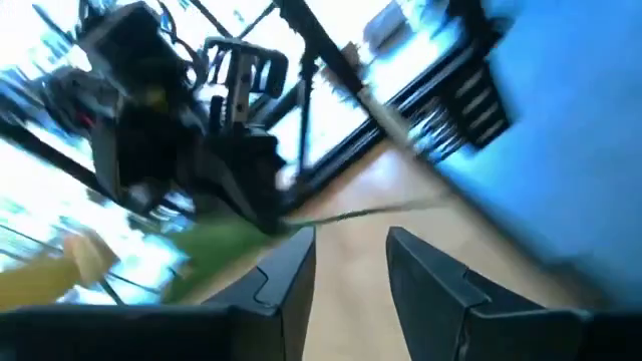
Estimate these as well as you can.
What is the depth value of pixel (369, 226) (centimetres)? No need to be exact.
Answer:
56
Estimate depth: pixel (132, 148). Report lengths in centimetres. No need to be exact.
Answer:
20
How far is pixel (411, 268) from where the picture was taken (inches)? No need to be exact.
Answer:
3
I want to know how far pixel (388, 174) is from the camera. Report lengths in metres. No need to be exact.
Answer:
0.60
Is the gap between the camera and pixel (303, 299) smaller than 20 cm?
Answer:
Yes
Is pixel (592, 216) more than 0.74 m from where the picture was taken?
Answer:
No
